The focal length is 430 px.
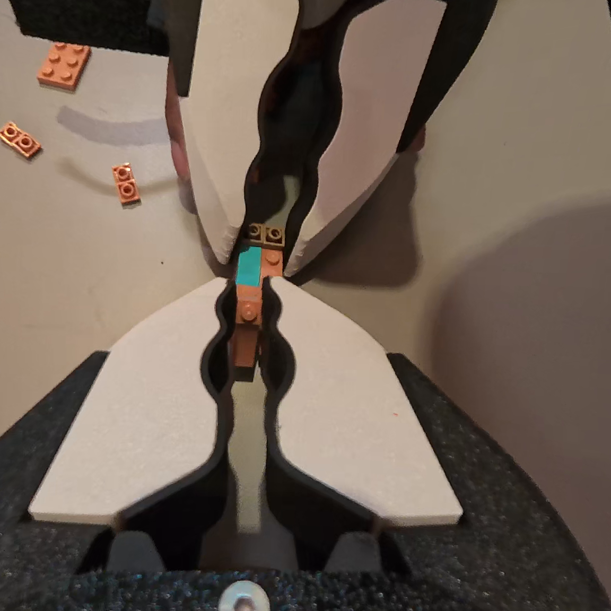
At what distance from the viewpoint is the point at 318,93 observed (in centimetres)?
20.5

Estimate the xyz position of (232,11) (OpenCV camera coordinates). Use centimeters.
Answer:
(-2.1, -7.9, 11.7)

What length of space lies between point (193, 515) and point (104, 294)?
0.359 feet

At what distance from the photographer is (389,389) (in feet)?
0.29

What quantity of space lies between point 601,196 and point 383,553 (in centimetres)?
21.2

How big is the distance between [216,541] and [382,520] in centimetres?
9.3

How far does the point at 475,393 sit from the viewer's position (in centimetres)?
17.0

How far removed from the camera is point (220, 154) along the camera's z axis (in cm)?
13.1

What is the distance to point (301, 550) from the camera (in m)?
0.14

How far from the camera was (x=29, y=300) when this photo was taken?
0.15 m

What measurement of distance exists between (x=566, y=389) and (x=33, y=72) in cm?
25.8

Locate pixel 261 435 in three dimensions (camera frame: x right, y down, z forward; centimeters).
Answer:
(-1.7, 4.6, 14.8)

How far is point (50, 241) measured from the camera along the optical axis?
155 mm

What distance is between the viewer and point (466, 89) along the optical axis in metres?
0.22

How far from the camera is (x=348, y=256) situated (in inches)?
7.06

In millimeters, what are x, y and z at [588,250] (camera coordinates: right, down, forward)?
(119, -23, 204)

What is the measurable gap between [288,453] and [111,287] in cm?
11.4

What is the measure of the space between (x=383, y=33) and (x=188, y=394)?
115 millimetres
